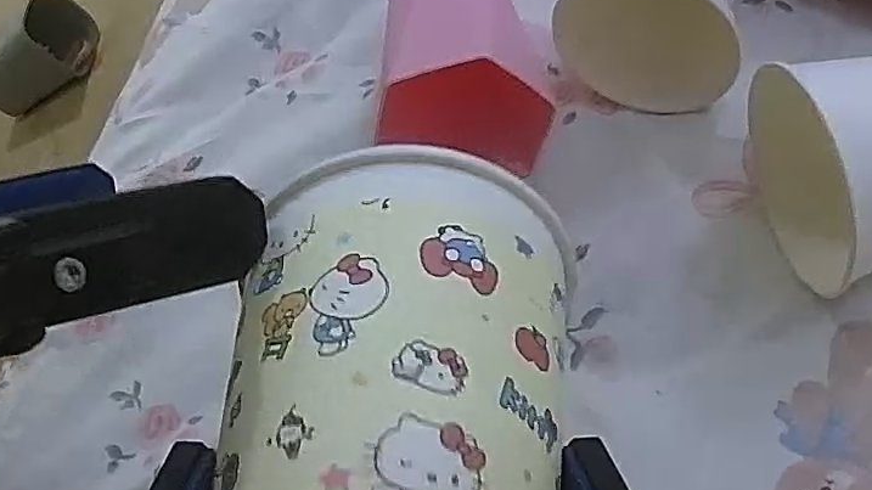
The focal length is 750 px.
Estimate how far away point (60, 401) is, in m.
0.308
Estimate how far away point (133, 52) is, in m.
1.442
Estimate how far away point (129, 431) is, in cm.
29.5
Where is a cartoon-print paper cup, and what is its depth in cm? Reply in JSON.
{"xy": [398, 379], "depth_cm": 10.4}
